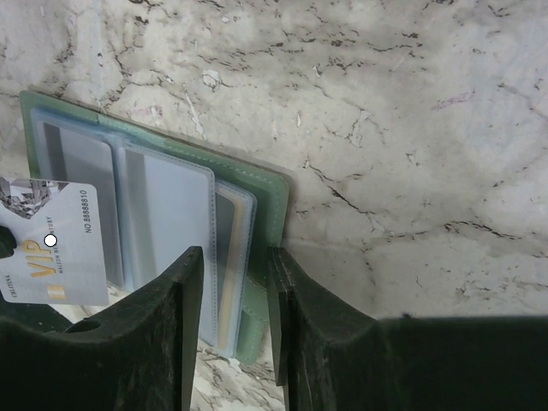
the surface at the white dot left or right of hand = Left.
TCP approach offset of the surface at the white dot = 1.8cm.
